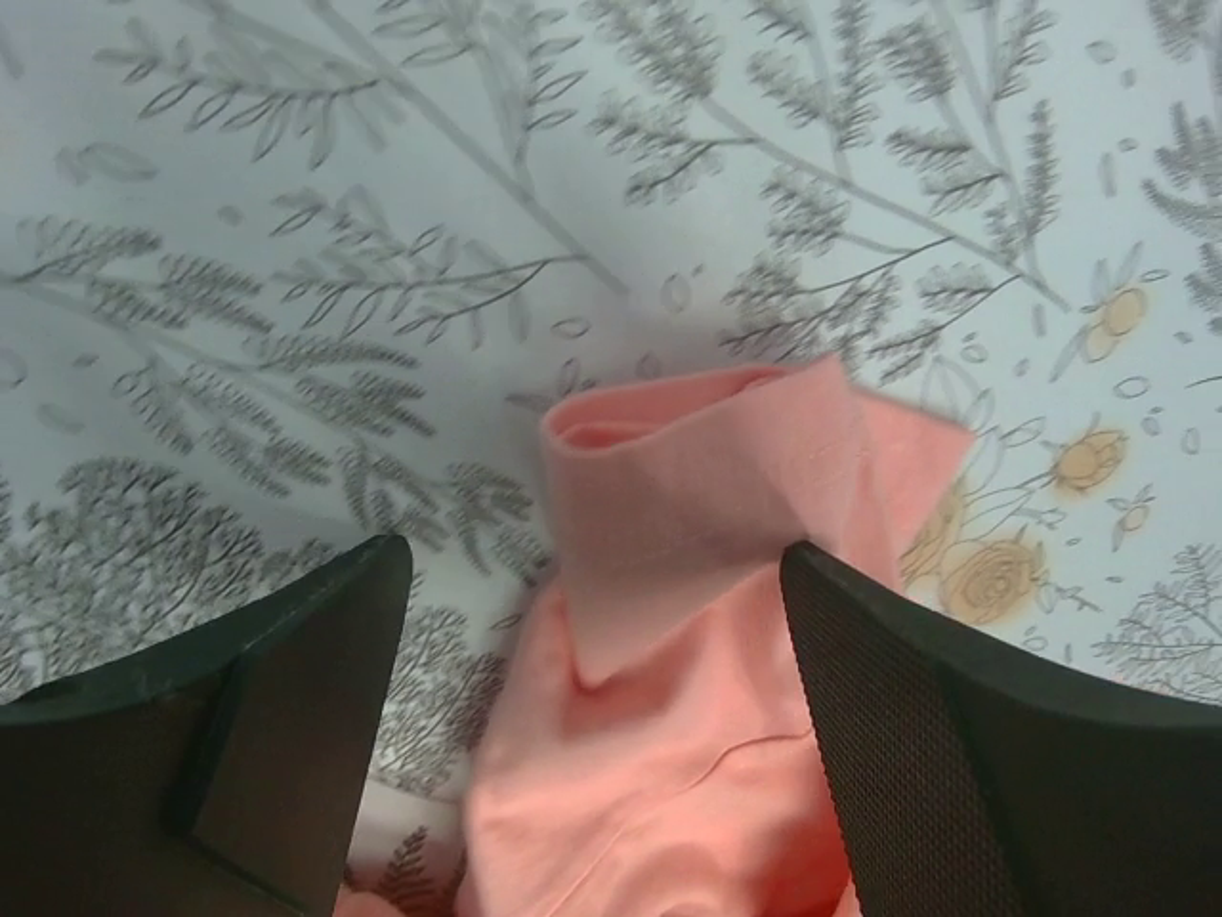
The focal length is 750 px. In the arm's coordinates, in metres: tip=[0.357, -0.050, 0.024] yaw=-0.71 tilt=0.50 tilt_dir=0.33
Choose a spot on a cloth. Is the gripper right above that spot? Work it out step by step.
Cloth: pixel (646, 782)
Going straight down, the gripper lands at: (589, 556)
Gap right in the picture ~ 0.013 m
Gap up in the picture ~ -0.066 m
Picture right, in the arm's axes = (cos(yaw), sin(yaw)) = (cos(-0.71), sin(-0.71)) = (0.758, -0.652)
Picture up, in the arm's axes = (-sin(yaw), cos(yaw)) = (0.652, 0.758)
Move = gap right * picture right + gap up * picture up = 0.013 * (0.758, -0.652) + (-0.066) * (0.652, 0.758) = (-0.033, -0.059) m
Target = tip + move = (0.357, -0.050) + (-0.033, -0.059) = (0.324, -0.109) m
Distance to move = sqrt((-0.033)**2 + (-0.059)**2) = 0.068 m
Lined up (within 0.02 m)? 0.068 >= 0.02, so no
